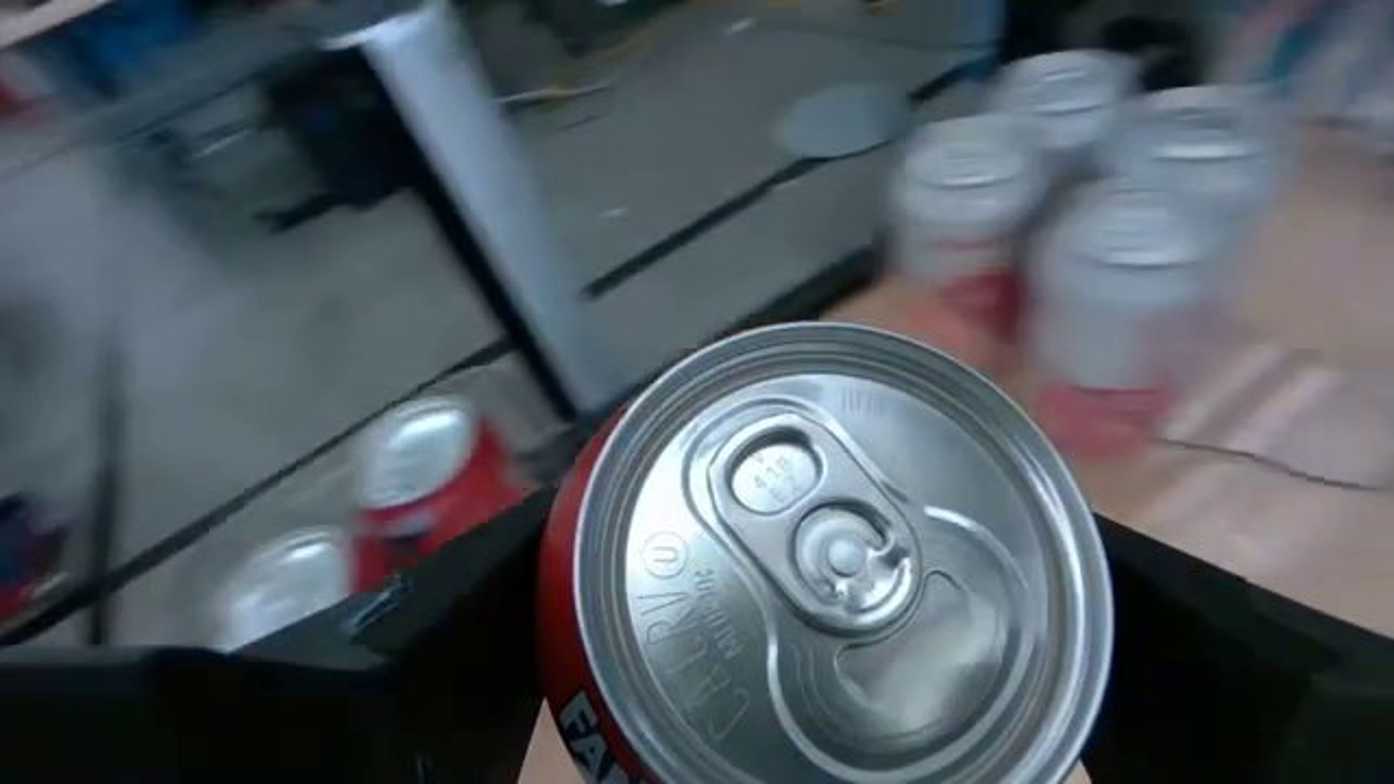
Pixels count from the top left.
> If the red can at pixel column 432, row 478 must leave the photo by the nearest side, which way does it travel, left or right?
left
> To push the silver-topped soda can at pixel column 1125, row 290 away from the silver can at pixel column 288, row 584, should I put my hand on the left or right side of the silver-topped soda can at pixel column 1125, row 290, as seen from the camera?
left
> If you tore the picture into two strips with a vertical tear separating the silver-topped soda can at pixel column 1125, row 290 from the silver can at pixel column 288, row 584, which strip would the silver-topped soda can at pixel column 1125, row 290 be on, the right or left strip?
right
